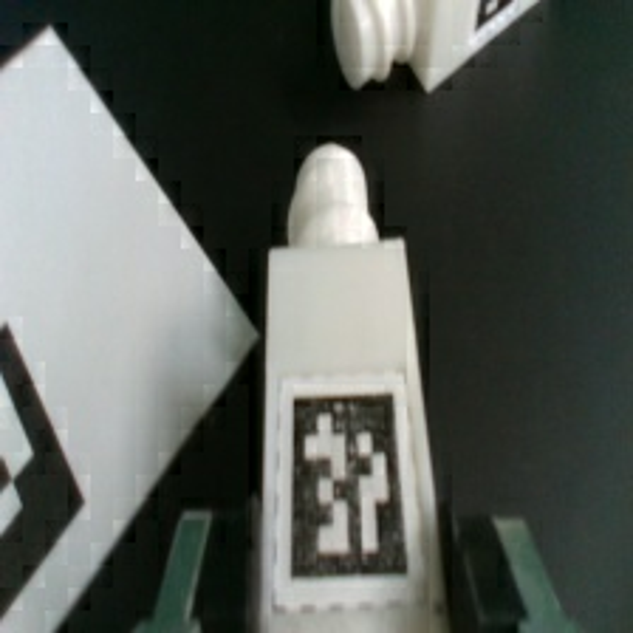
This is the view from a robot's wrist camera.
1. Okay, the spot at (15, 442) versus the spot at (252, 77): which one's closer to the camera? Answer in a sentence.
Of the two, the spot at (15, 442) and the spot at (252, 77), the one nearest the camera is the spot at (15, 442).
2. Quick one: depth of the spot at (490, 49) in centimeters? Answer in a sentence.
Looking through the camera, the spot at (490, 49) is about 17.2 cm away.
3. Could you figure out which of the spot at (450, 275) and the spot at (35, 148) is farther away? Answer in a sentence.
Of the spot at (450, 275) and the spot at (35, 148), the one with the larger depth is the spot at (35, 148).
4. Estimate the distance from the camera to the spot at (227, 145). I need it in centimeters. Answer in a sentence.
Looking through the camera, the spot at (227, 145) is about 15.8 cm away.
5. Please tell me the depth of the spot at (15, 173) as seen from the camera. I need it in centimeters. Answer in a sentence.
The spot at (15, 173) is at a depth of 15.6 cm.
